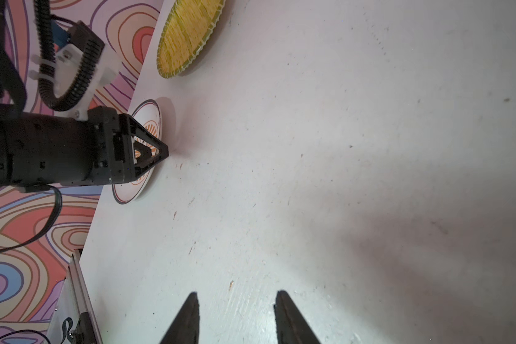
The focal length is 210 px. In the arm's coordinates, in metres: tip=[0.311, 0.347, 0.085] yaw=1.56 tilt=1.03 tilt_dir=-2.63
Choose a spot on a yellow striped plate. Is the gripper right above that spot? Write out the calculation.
Yellow striped plate: at (193, 17)
Where the gripper would land: (246, 305)
Error right in the picture ≈ -0.137 m
Error up in the picture ≈ 0.380 m
Picture right, in the arm's axes = (cos(yaw), sin(yaw)) = (cos(1.56), sin(1.56)) = (0.011, 1.000)
Picture up, in the arm's axes = (-sin(yaw), cos(yaw)) = (-1.000, 0.011)
Move = error right × picture right + error up × picture up = -0.137 × (0.011, 1.000) + 0.380 × (-1.000, 0.011) = (-0.382, -0.133) m
New position = tip + move = (0.311, 0.347) + (-0.382, -0.133) = (-0.071, 0.214) m
Distance to move = √((-0.382)² + (-0.133)²) = 0.404 m
Lined up (within 0.02 m)? 0.404 ≥ 0.02, so no
